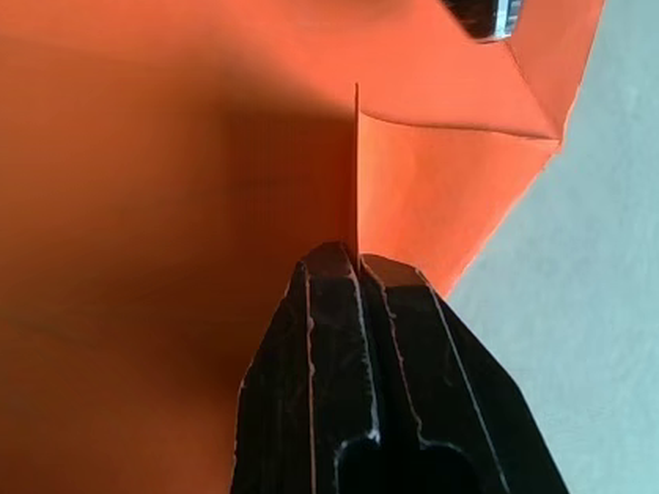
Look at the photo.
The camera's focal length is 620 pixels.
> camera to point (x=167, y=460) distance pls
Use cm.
8.4 cm
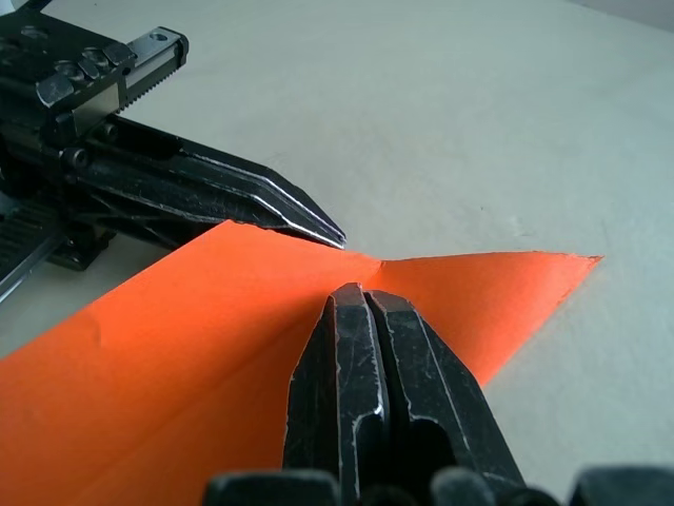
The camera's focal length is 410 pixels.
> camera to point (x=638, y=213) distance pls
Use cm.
12.1 cm
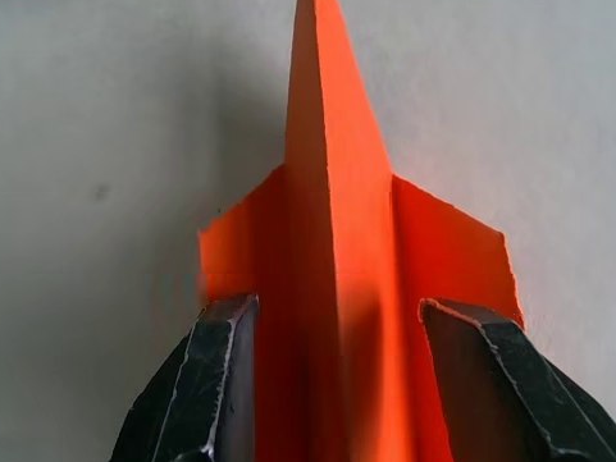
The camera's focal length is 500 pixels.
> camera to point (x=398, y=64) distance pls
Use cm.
16.1 cm
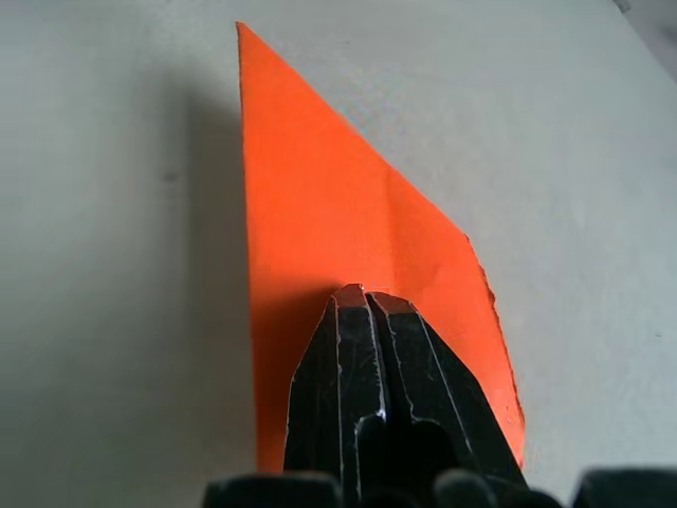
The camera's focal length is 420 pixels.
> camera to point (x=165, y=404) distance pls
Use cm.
9.6 cm
